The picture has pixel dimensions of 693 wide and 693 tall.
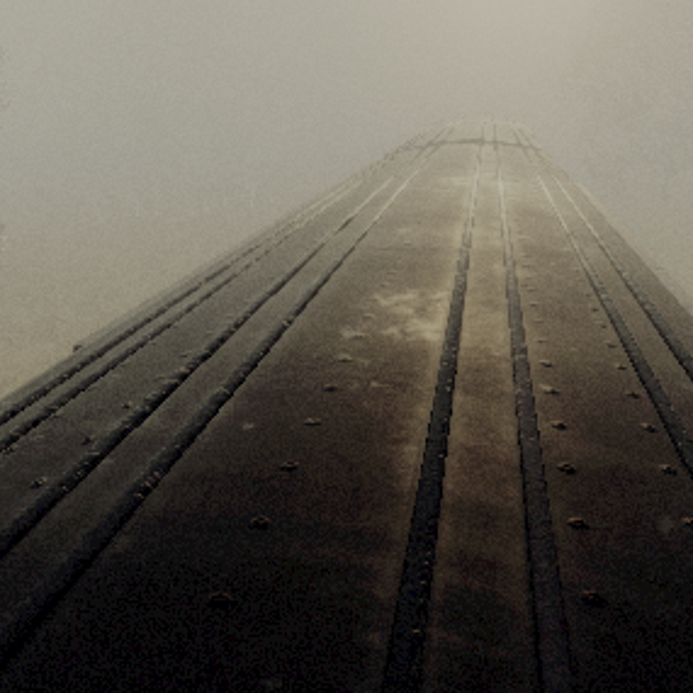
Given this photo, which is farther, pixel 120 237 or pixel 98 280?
pixel 120 237

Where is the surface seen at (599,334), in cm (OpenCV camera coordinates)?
(126, -6, 389)

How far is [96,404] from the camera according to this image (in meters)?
3.24

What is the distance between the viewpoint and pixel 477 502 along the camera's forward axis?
217 cm

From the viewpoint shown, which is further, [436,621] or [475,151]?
[475,151]

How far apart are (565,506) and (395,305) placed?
82.0 inches

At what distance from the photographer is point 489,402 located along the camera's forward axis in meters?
2.88

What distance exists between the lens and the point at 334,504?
213 cm

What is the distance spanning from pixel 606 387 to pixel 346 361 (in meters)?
1.07

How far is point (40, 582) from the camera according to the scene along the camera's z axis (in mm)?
1879

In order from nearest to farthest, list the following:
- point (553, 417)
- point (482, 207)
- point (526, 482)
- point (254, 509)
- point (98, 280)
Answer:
point (254, 509), point (526, 482), point (553, 417), point (482, 207), point (98, 280)

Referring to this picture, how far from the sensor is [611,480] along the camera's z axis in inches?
93.7

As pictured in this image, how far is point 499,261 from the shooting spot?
5.29 metres

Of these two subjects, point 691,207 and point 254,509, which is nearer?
point 254,509

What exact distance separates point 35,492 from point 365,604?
127 cm

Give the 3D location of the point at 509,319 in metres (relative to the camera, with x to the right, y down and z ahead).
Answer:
(0.81, -0.13, 3.91)

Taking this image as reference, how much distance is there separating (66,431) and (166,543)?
117 cm

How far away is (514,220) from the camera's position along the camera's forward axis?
7.04m

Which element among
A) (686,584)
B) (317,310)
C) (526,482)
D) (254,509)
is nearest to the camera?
(686,584)

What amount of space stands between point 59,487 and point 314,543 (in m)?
0.91

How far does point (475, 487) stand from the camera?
2.25 meters
